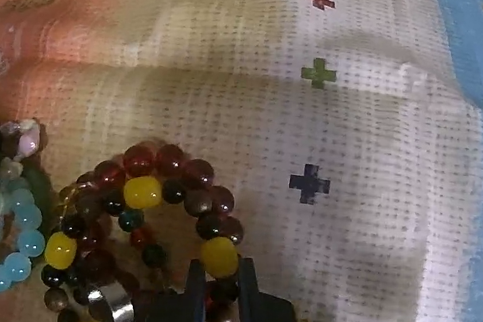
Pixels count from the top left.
Question: What would you say the width of the yellow bead is?
Answer: ~1.3 cm

Question: How far is the small green dish from where the picture was taken?
Answer: ~14.8 cm

Question: How far back from the lens is the yellow bead?
Answer: ~12.0 cm

Question: the depth at the patterned cloth?
Answer: ~15.1 cm

